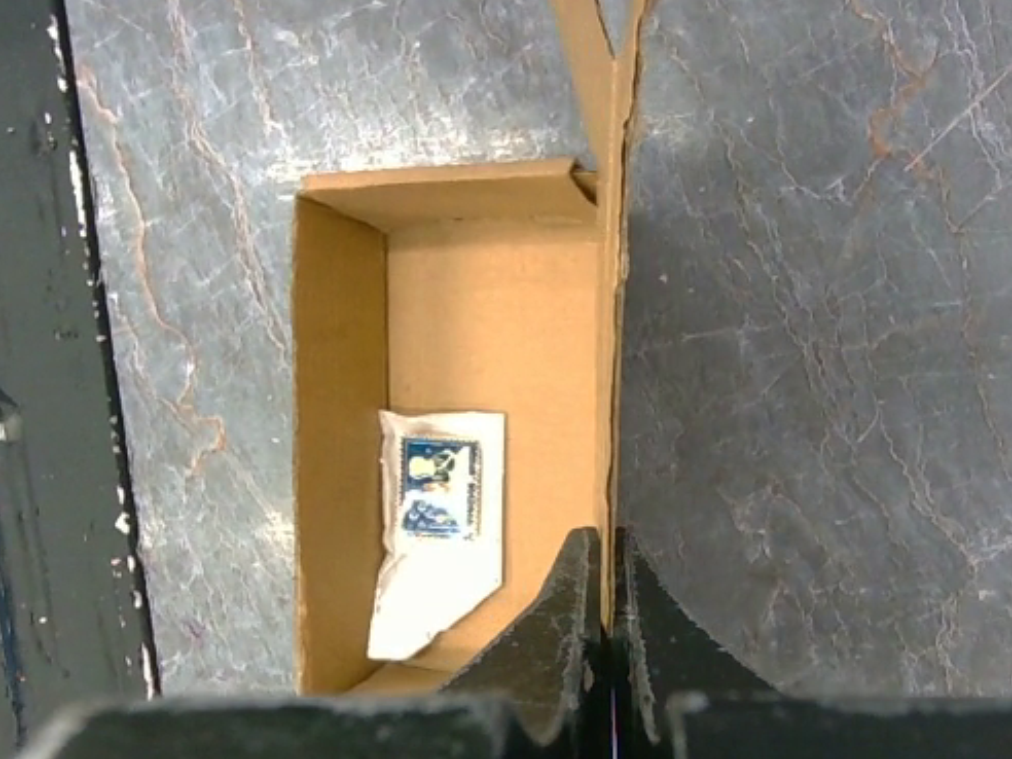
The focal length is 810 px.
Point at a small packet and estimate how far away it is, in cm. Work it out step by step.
Location: (445, 459)
Opposite edges: (433, 637), (446, 414)
Size in the image = √((446 − 433)² + (637 − 414)²) = 223 px
Actual size ≈ 8.4 cm
Distance = focal length × actual size ÷ size in the image = 810 × 8.4 ÷ 223 = 30.5 cm
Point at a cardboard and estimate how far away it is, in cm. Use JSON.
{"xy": [459, 286], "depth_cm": 29.5}
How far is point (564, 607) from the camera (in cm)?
10.4
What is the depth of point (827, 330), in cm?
29.1
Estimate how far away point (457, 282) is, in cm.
29.5
